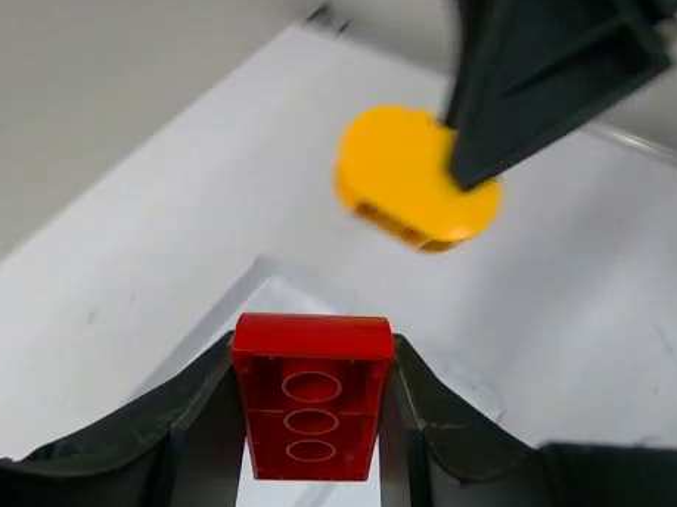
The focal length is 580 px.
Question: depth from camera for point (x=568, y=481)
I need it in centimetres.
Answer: about 3.2 cm

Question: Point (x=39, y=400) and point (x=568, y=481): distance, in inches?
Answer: about 23.3 in

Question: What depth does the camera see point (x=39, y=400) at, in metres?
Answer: about 0.531 m

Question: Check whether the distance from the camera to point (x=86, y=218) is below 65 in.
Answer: yes

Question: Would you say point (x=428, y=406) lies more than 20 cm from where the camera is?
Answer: no

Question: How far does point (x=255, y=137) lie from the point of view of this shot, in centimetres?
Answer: about 73.2 cm

